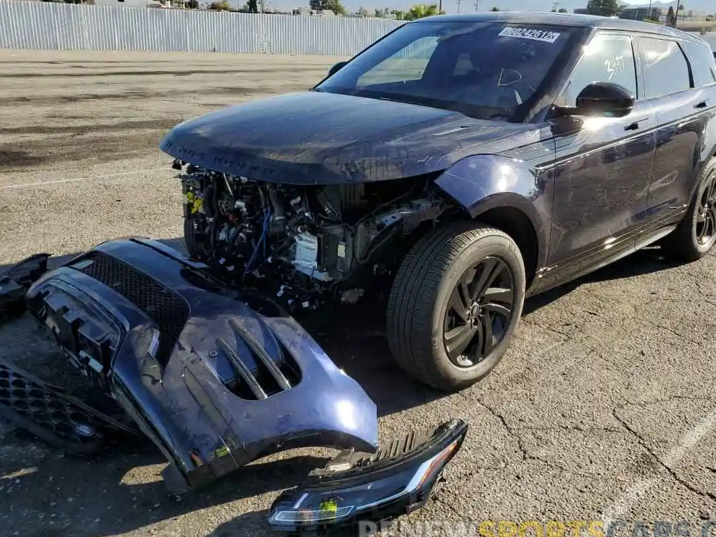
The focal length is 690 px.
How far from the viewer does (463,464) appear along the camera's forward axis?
2.98 m

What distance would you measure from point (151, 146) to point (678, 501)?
8.39 m

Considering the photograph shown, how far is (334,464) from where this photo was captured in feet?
8.80

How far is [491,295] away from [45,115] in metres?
10.8

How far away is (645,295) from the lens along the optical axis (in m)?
4.95

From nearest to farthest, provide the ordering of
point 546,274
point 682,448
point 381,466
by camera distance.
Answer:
point 381,466 → point 682,448 → point 546,274

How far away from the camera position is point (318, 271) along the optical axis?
331cm

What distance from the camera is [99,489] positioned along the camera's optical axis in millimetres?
2729

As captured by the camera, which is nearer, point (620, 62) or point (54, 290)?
point (54, 290)

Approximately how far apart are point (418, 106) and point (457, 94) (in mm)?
288

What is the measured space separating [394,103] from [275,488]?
7.27 feet

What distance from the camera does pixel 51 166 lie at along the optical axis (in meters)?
8.14

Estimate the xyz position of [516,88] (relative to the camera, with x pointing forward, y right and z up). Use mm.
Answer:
(3866, 902, 1020)

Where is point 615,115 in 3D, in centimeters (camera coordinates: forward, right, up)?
(386, 146, 87)

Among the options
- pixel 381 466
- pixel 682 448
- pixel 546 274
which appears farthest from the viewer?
pixel 546 274

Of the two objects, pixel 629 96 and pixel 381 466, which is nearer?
pixel 381 466

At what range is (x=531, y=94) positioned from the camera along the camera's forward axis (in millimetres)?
3809

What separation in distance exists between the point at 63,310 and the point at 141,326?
537mm

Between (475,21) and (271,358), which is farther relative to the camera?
(475,21)

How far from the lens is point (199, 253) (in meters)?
4.02

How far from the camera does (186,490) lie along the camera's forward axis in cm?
250

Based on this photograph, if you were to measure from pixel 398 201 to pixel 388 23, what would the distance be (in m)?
43.6

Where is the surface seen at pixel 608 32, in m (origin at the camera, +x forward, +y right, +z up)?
(4.30, 1.59, 1.50)
